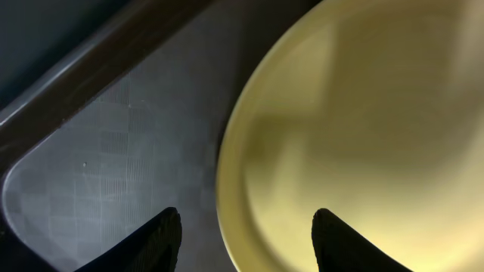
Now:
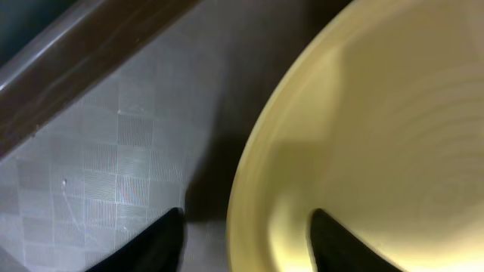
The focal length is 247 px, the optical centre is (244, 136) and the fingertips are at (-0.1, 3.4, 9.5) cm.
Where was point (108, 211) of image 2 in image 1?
[120, 188]
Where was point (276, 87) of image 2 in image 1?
[252, 73]
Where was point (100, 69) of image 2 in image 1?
[115, 74]
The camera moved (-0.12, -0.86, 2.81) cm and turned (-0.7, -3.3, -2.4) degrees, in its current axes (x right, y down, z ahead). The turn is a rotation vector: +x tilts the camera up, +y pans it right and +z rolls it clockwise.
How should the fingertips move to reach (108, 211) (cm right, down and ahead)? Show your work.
Same point in image 1: (120, 188)
Lens distortion: small
With the camera's turn undone = (120, 188) rotated by (0.7, 3.3, 2.4) degrees = (136, 179)
Disparity in y = 179 - 211 = -32 px
Pixels from centre = 179 - 136 = 43 px
Depth = (focal length * move down - pixels from centre * move ahead) / disparity = (247 * (-0.86) - 43 * 2.81) / (-32) = (-212.42 - 120.83) / (-32) = -333.25 / (-32) = 10.4 cm
Right of the camera = (x - centre x) * depth / focal length = (108 - 244) * 10.4 / 247 = -5.7 cm
Down from the camera = (y - centre y) * depth / focal length = (211 - 136) * 10.4 / 247 = 3.2 cm
From the fingertips = (right, down, depth) - fingertips = (-5.7, 3.2, 10.4) - (-0.1, 3.4, 9.5) = (-5.6, -0.2, 0.9) cm
Would closing now pinch that exact spot? no
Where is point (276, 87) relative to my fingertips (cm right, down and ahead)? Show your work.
Same point in image 1: (252, 73)
Lens distortion: too large to triangulate
Depth ~ 8.4 cm
Right of the camera = (x - centre x) * depth / focal length = (276 - 244) * 8.4 / 247 = 1.1 cm
Down from the camera = (y - centre y) * depth / focal length = (87 - 136) * 8.4 / 247 = -1.7 cm
From the fingertips = (right, down, depth) - fingertips = (1.1, -1.7, 8.4) - (-0.1, 3.4, 9.5) = (1.2, -5.1, -1.1) cm
Would closing now pinch that exact spot? no
